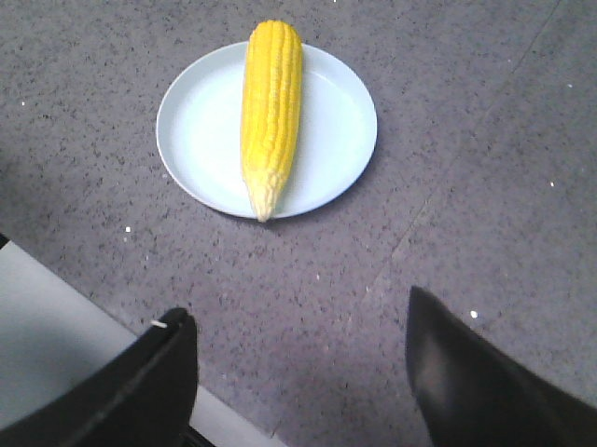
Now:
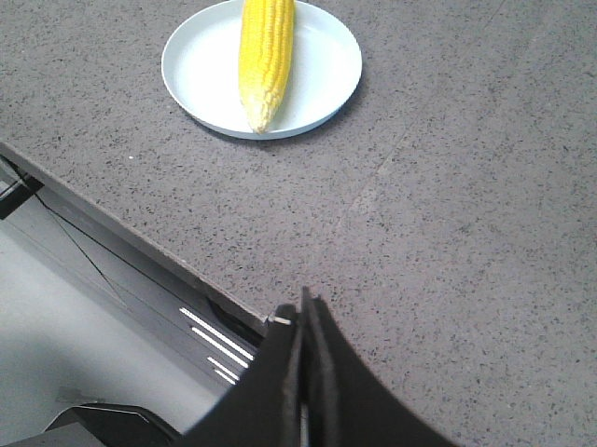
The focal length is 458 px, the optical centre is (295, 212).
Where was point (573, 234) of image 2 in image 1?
out of view
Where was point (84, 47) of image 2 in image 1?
[71, 101]
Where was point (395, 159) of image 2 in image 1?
[411, 240]
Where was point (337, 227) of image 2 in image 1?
[347, 324]
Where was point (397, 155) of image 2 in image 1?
[414, 234]
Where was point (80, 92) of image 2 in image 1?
[69, 158]
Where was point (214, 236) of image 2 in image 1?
[215, 335]
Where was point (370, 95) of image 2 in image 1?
[385, 159]
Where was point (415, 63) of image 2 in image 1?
[434, 117]
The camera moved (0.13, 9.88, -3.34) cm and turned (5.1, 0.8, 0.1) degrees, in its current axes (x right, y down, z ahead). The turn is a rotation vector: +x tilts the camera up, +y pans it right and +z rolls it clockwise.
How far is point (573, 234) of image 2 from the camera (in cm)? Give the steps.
Match in image 1: out of view, so can't triangulate
Depth by eye ≈ 36.0 cm
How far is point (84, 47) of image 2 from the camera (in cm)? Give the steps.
Match in image 1: (71, 101)
Lens distortion: small
Corrected for the turn = (71, 101) rotated by (-5.1, -0.8, -0.1) degrees = (67, 143)
Disparity in y = 143 - 47 = 96 px
Pixels from centre = 143 - 212 = -69 px
Depth = (focal length * move down - pixels from centre * move ahead) / disparity = (458 * 9.88 - (-69) * (-3.34)) / 96 = (4525.04 - 230.46) / 96 = 4294.58 / 96 = 44.7 cm
